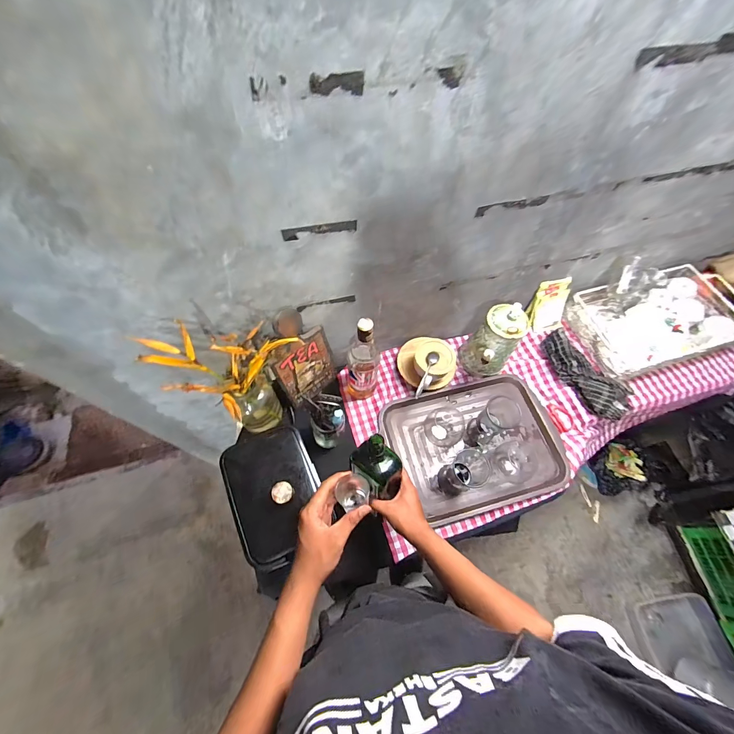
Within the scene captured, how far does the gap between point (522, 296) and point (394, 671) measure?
0.84 meters

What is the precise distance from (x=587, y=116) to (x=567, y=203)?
0.562 ft

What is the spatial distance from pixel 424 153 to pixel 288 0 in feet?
0.73

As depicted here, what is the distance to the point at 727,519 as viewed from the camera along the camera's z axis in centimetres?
107.4

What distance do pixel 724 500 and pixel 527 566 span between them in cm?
78.4

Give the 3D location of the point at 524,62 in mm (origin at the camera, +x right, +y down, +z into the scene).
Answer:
(191, -369, 392)

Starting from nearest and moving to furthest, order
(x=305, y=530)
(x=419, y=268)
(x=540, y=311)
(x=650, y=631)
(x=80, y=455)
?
(x=305, y=530) < (x=419, y=268) < (x=540, y=311) < (x=650, y=631) < (x=80, y=455)

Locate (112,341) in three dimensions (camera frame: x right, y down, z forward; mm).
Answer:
(-463, -46, 587)

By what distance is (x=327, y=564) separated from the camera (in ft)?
1.35

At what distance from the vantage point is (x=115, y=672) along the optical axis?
44.73 inches

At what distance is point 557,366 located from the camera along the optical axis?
86.9 cm

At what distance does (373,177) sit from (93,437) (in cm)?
200.4

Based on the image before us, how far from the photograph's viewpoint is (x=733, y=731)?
180mm

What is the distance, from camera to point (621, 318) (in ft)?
2.85

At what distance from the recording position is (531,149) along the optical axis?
49.8 centimetres

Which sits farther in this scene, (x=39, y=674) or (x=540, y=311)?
(x=39, y=674)

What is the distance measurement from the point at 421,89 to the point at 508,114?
14.2 cm

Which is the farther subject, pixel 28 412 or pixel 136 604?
pixel 28 412

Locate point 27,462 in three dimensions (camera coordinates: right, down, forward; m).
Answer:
(-1.711, 0.482, 1.626)

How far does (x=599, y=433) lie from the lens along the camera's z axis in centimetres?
87.6

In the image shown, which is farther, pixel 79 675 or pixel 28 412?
pixel 28 412

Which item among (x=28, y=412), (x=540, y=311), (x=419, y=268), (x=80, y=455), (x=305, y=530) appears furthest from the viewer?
(x=28, y=412)

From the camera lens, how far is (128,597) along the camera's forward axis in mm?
1238
